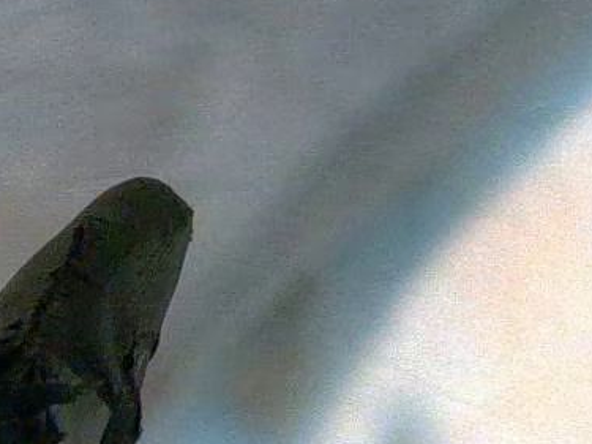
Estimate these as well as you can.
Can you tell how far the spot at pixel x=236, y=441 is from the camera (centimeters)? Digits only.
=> 24.1
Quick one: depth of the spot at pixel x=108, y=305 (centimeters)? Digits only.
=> 7.5
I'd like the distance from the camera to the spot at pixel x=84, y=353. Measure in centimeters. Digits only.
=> 6.9
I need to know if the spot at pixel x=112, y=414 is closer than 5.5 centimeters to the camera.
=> Nope
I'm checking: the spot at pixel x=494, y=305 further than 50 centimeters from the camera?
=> Nope
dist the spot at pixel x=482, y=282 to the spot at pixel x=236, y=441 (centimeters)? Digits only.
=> 10.6
